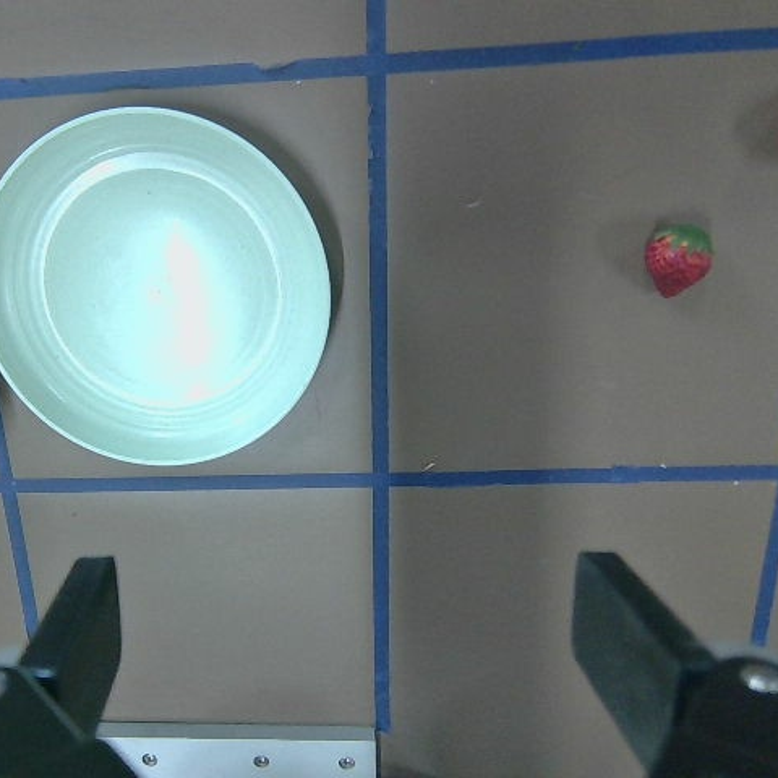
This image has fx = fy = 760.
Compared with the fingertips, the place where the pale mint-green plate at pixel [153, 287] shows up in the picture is higher.
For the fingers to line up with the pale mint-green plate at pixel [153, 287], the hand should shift 9.5 cm left.
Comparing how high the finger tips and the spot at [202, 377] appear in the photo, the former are lower.
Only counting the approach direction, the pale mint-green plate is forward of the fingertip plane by 28.2 cm.
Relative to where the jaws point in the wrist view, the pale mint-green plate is 3.7 cm up.
